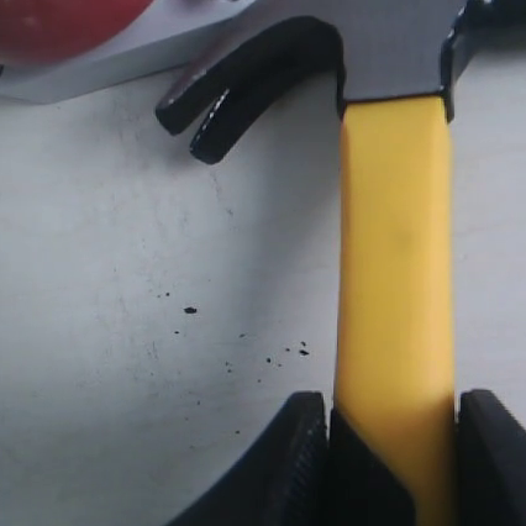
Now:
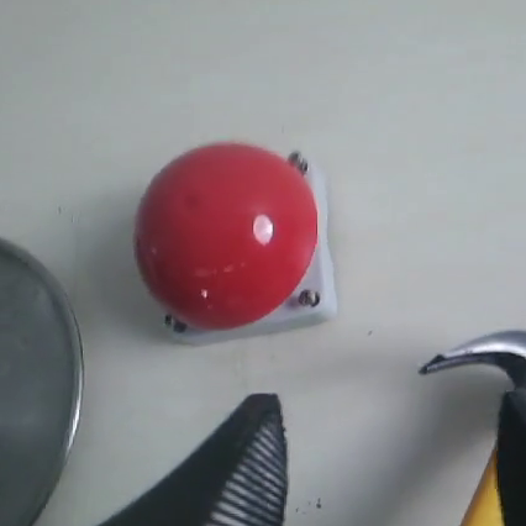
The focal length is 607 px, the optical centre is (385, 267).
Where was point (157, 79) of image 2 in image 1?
out of view
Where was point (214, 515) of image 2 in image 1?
on the gripper
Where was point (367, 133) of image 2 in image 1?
out of view
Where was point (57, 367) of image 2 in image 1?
out of view
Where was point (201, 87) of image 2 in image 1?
out of view
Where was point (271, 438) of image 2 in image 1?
on the gripper
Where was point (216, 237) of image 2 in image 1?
out of view
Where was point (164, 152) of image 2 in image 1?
out of view
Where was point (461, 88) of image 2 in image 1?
out of view
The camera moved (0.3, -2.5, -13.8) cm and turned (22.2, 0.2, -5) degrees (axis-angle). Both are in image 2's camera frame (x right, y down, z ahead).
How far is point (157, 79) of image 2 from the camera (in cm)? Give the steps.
Match in image 1: out of view, so can't triangulate
Depth by eye ≈ 38.5 cm
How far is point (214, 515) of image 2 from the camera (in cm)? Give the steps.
Match in image 1: it moves with the camera, so can't triangulate
Depth by eye ≈ 7.6 cm
